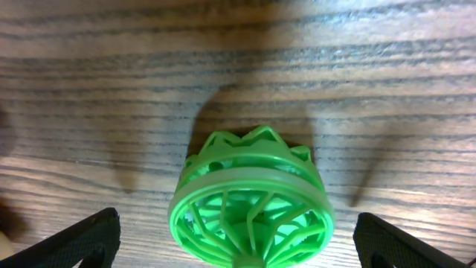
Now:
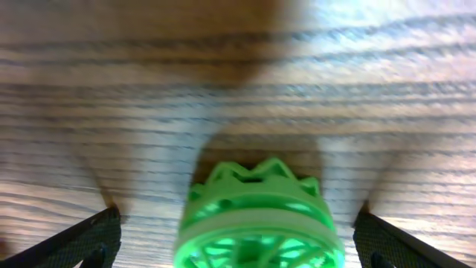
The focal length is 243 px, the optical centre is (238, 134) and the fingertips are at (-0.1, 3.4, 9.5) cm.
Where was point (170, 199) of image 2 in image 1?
[169, 172]
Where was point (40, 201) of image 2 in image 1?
[51, 175]
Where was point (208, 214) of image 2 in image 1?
[199, 176]
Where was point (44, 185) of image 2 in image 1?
[54, 159]
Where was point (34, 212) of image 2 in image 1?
[47, 187]
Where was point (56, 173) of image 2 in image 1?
[63, 147]
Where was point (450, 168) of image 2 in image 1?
[445, 133]
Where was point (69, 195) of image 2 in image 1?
[77, 169]
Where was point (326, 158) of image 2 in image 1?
[316, 126]
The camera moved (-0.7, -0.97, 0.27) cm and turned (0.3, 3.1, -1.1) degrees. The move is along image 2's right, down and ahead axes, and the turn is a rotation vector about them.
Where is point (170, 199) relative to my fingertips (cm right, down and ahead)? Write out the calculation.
Same point in image 1: (169, 172)
Lens distortion: small
With the camera's turn undone = (169, 172) rotated by (-0.3, -3.1, 1.1) degrees = (154, 172)
Disparity in y = 172 − 199 = -27 px
Pixels from centre = 172 − 134 = 38 px
Depth = (focal length × move down − pixels from centre × move ahead) / disparity = (243 × (-0.97) − 38 × 0.27) / (-27) = (-235.71 − 10.26) / (-27) = -245.97 / (-27) = 9.1 cm
Right of the camera = (x − centre x) × depth / focal length = (170 − 238) × 9.1 / 243 = -2.5 cm
Down from the camera = (y − centre y) × depth / focal length = (199 − 134) × 9.1 / 243 = 2.4 cm
From the fingertips = (right, down, depth) − fingertips = (-2.5, 2.4, 9.1) − (-0.1, 3.4, 9.5) = (-2.4, -1.0, -0.4) cm
Between the fingers? maybe
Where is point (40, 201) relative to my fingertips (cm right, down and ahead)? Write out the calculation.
Same point in image 1: (51, 175)
Lens distortion: small
With the camera's turn undone = (51, 175) rotated by (-0.3, -3.1, 1.1) degrees = (28, 174)
Disparity in y = 174 − 201 = -27 px
Pixels from centre = 174 − 134 = 40 px
Depth = (focal length × move down − pixels from centre × move ahead) / disparity = (243 × (-0.97) − 40 × 0.27) / (-27) = (-235.71 − 10.8) / (-27) = -246.51 / (-27) = 9.1 cm
Right of the camera = (x − centre x) × depth / focal length = (40 − 238) × 9.1 / 243 = -7.4 cm
Down from the camera = (y − centre y) × depth / focal length = (201 − 134) × 9.1 / 243 = 2.5 cm
From the fingertips = (right, down, depth) − fingertips = (-7.4, 2.5, 9.1) − (-0.1, 3.4, 9.5) = (-7.3, -0.9, -0.4) cm
Between the fingers? no
